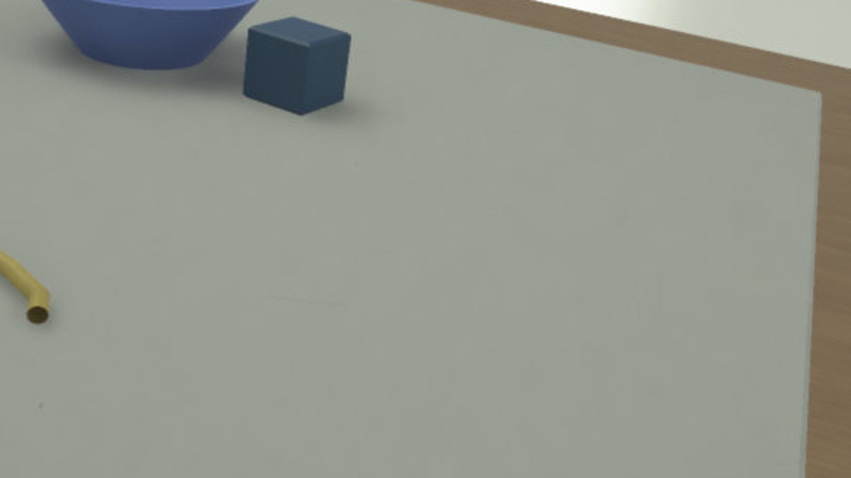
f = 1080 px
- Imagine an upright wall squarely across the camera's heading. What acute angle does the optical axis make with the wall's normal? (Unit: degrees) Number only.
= 25
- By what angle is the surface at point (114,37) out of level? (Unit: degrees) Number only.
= 54
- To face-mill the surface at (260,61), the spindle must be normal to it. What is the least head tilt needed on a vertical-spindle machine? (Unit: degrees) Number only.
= 90
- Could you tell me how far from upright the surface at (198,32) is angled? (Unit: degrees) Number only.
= 36
